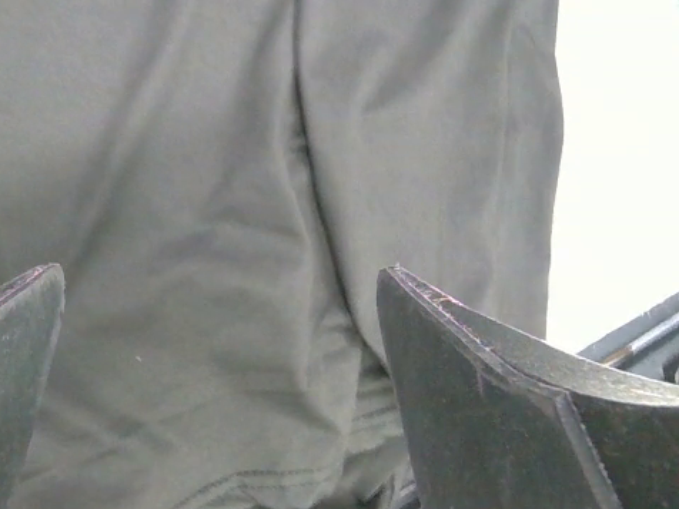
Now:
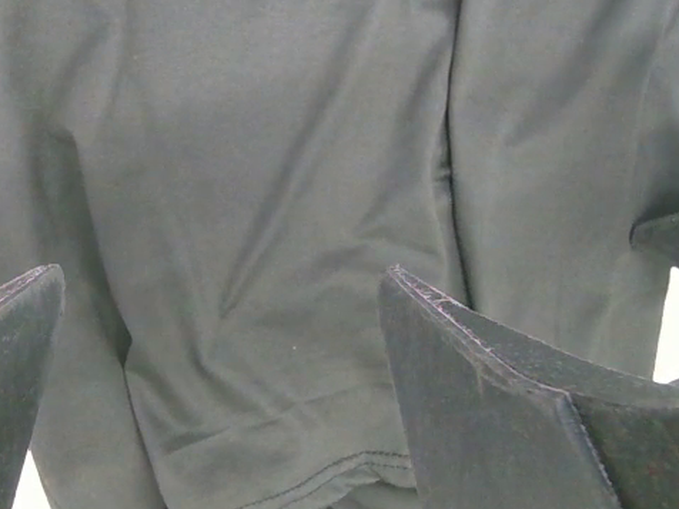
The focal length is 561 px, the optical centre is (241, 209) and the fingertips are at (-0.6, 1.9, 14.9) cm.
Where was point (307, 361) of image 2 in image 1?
[154, 372]
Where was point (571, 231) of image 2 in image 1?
[446, 202]
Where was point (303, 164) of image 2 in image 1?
[128, 137]
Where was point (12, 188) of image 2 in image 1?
out of view
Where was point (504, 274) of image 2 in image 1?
[377, 253]
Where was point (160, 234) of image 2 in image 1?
out of view
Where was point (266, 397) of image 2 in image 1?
[102, 420]
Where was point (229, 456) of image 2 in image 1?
[55, 500]
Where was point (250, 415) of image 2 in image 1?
[82, 445]
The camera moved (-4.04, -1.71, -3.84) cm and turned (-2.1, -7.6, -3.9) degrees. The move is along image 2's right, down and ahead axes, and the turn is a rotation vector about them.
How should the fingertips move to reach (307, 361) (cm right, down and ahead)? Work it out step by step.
Same point in image 1: (154, 372)
Lens distortion: small
With the camera's turn undone = (154, 372) rotated by (2.1, 7.6, 3.9) degrees = (220, 344)
Parallax in x = 220 - 307 = -87 px
Pixels from centre = 220 - 241 = -21 px
Depth = (focal length * move right - pixels from centre * move ahead) / parallax = (561 * (-4.04) - (-21) * (-3.84)) / (-87) = (-2266.44 - 80.64) / (-87) = -2347.08 / (-87) = 27.0 cm
Right of the camera = (x - centre x) * depth / focal length = (307 - 241) * 27.0 / 561 = 3.2 cm
Down from the camera = (y - centre y) * depth / focal length = (361 - 209) * 27.0 / 561 = 7.3 cm
From the fingertips = (right, down, depth) - fingertips = (3.2, 7.3, 27.0) - (-0.6, 1.9, 14.9) = (3.8, 5.4, 12.1) cm
If I closed now, would that point be between the fingertips? no
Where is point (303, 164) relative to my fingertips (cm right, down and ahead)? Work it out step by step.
Same point in image 1: (128, 137)
Lens distortion: small
With the camera's turn undone = (128, 137) rotated by (2.1, 7.6, 3.9) degrees = (209, 112)
Parallax in x = 209 - 303 = -94 px
Pixels from centre = 209 - 241 = -32 px
Depth = (focal length * move right - pixels from centre * move ahead) / parallax = (561 * (-4.04) - (-32) * (-3.84)) / (-94) = (-2266.44 - 122.88) / (-94) = -2389.32 / (-94) = 25.4 cm
Right of the camera = (x - centre x) * depth / focal length = (303 - 241) * 25.4 / 561 = 2.8 cm
Down from the camera = (y - centre y) * depth / focal length = (164 - 209) * 25.4 / 561 = -2.0 cm
From the fingertips = (right, down, depth) - fingertips = (2.8, -2.0, 25.4) - (-0.6, 1.9, 14.9) = (3.4, -3.9, 10.5) cm
If I closed now, would that point be between the fingertips? no
